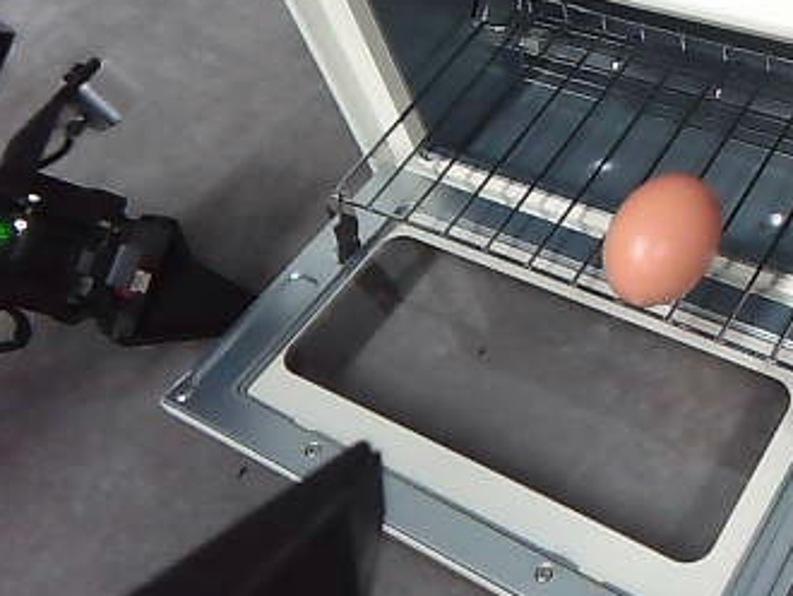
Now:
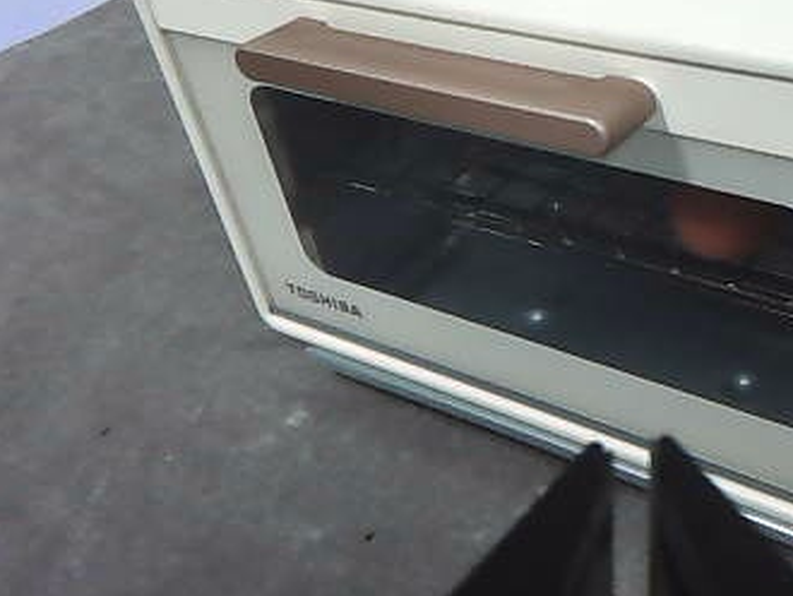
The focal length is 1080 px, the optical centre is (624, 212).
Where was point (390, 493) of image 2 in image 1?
[495, 320]
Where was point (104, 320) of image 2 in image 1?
[242, 176]
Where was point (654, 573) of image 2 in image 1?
on the gripper
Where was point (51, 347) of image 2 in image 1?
[204, 201]
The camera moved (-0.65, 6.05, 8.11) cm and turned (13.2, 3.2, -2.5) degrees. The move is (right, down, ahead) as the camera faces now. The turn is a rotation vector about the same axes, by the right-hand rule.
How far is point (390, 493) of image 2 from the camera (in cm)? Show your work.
Same point in image 1: (495, 320)
Lens distortion: small
With the camera's turn undone = (495, 320) rotated by (-13.2, -3.2, 2.5) degrees = (414, 576)
Disparity in y = 576 - 493 = 83 px
Pixels from centre = 576 - 212 = 364 px
Depth = (focal length × move down - pixels from centre × move ahead) / disparity = (1080 × 6.05 - 364 × 8.11) / 83 = (6534 - 2952.04) / 83 = 3581.96 / 83 = 43.2 cm
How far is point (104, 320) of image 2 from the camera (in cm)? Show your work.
Same point in image 1: (242, 176)
Lens distortion: small
With the camera's turn undone = (242, 176) rotated by (-13.2, -3.2, 2.5) degrees = (162, 411)
Disparity in y = 411 - 320 = 91 px
Pixels from centre = 411 - 212 = 199 px
Depth = (focal length × move down - pixels from centre × move ahead) / disparity = (1080 × 6.05 - 199 × 8.11) / 91 = (6534 - 1613.89) / 91 = 4920.11 / 91 = 54.1 cm
